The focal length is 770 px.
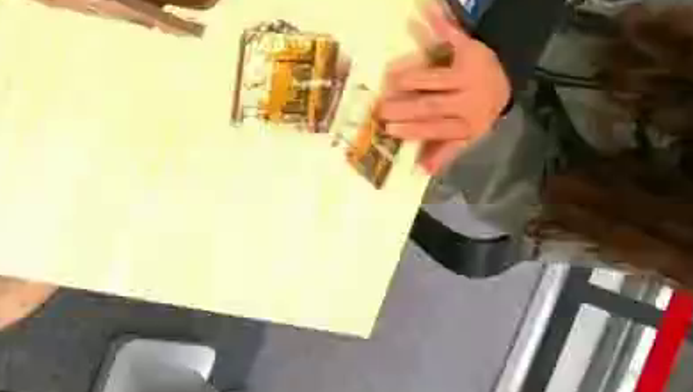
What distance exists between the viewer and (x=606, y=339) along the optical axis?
146.74 inches

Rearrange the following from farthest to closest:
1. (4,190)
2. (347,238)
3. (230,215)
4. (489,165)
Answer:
(489,165), (347,238), (230,215), (4,190)

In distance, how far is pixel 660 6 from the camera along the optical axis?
2.502ft

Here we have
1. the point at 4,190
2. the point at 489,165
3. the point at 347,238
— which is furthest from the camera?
the point at 489,165

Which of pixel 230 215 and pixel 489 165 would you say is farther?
pixel 489 165

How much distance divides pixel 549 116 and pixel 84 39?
0.65 meters

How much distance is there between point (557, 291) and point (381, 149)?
3154mm

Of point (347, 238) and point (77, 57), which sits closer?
point (77, 57)

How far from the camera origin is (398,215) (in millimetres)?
656

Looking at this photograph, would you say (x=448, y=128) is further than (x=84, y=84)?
Yes

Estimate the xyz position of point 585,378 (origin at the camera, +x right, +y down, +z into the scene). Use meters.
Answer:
(1.177, 0.903, 3.718)

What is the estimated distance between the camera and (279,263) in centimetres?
53.8

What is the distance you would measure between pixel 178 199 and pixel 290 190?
0.10 metres

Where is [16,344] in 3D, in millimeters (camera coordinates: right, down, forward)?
(-542, 246, 1241)

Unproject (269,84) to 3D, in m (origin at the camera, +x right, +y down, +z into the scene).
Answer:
(-0.047, -0.067, 0.471)

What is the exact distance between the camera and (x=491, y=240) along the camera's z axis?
1.03m

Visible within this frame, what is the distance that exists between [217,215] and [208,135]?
0.05m

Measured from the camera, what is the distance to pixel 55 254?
0.38m

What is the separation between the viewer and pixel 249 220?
19.61 inches

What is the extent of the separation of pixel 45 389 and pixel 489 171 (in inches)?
34.50

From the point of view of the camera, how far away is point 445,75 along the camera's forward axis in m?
0.60

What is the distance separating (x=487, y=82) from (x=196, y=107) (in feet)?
0.90

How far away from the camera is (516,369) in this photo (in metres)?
3.48
